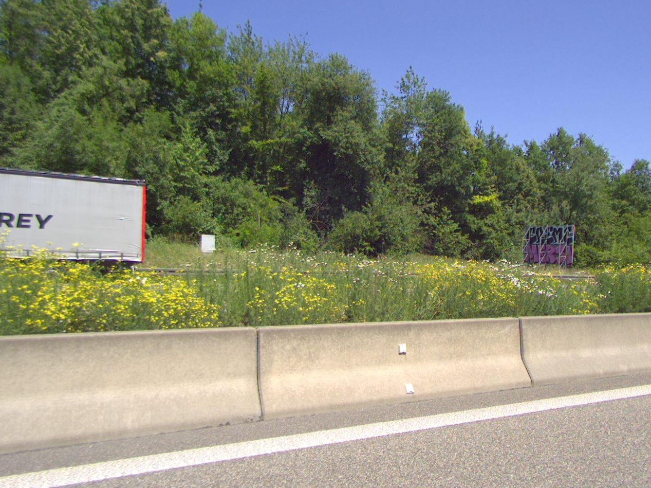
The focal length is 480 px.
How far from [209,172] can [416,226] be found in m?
19.1

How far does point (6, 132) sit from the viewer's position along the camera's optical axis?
28.9 metres

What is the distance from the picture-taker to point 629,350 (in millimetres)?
6988

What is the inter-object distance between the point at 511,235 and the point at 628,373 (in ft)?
151

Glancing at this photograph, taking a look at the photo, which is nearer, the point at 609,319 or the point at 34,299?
the point at 34,299

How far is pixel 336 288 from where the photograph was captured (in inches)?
238

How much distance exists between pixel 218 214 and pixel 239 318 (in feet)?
96.5

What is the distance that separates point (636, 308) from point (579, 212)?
156 feet

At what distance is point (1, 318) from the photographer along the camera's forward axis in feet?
13.6

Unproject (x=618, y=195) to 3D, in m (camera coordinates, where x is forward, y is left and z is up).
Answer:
(67.75, -42.00, 6.74)

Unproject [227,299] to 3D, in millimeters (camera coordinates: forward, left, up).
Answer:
(5547, 1133, -620)

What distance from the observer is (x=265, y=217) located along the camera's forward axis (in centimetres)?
3443

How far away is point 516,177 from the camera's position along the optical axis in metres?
52.3

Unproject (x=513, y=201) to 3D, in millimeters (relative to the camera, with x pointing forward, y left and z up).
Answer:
(49019, -19395, 4213)

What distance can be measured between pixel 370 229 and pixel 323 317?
28.9 m

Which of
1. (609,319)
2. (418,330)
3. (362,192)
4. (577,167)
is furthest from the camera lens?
(577,167)

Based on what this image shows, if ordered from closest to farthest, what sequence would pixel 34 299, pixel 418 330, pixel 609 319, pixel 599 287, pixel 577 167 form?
pixel 34 299
pixel 418 330
pixel 609 319
pixel 599 287
pixel 577 167

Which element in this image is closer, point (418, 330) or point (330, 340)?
point (330, 340)

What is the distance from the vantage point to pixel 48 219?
1709cm

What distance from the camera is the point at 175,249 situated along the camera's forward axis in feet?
61.7

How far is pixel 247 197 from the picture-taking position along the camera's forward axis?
34050 millimetres

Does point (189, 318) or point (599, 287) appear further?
point (599, 287)

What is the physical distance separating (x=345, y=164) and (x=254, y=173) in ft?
24.2
